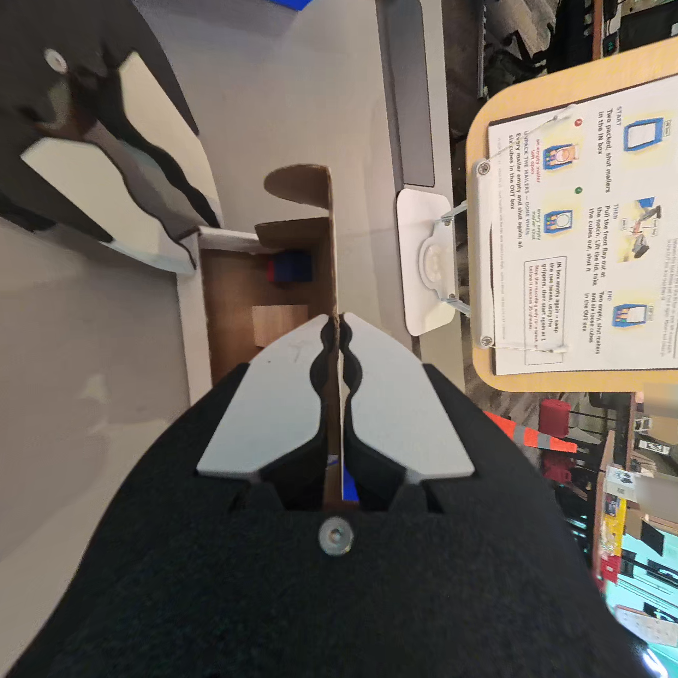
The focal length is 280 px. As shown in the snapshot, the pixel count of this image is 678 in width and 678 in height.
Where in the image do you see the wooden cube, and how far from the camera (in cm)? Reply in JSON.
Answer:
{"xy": [279, 322], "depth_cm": 25.4}

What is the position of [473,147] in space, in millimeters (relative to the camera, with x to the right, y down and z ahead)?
(149, -212, 315)

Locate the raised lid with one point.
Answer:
(325,238)

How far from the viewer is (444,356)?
0.55 meters

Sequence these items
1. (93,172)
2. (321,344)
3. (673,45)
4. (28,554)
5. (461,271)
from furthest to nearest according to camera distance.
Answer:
(461,271) → (673,45) → (28,554) → (93,172) → (321,344)

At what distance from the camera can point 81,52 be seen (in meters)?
0.11

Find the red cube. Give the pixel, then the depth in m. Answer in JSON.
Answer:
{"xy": [271, 271], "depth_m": 0.255}

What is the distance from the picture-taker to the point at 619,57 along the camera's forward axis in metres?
0.27

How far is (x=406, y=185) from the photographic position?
433 mm

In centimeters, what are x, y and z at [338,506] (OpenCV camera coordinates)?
(0.0, 8.1, 13.7)

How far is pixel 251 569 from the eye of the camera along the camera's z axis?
4.5 centimetres

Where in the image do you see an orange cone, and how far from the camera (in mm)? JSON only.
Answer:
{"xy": [528, 436], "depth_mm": 1647}

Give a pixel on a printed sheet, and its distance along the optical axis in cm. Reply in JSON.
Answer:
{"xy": [587, 238], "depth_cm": 30.4}

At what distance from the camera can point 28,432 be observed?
18.1 centimetres

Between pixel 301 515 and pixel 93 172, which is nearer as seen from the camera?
pixel 301 515

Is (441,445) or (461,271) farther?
(461,271)

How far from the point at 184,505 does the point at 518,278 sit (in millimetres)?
378

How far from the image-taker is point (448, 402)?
0.265 feet

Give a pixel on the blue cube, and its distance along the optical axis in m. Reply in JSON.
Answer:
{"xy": [295, 266], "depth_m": 0.218}

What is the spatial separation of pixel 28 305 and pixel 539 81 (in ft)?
1.56

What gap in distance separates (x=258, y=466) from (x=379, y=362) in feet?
0.16

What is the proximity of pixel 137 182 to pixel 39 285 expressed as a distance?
0.10 m

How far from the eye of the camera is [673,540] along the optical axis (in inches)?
174.78
